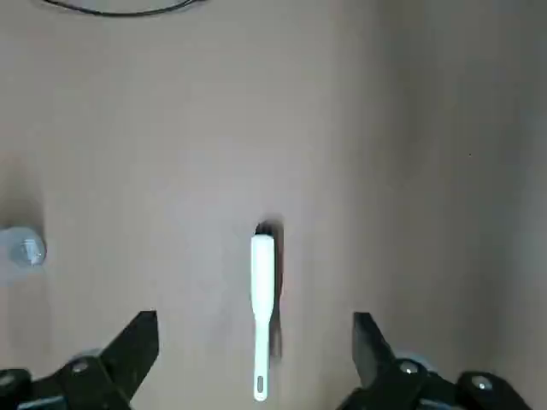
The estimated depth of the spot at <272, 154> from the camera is 56.3 cm.
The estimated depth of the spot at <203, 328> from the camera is 62.5 cm.
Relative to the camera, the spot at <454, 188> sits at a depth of 54.9 cm.
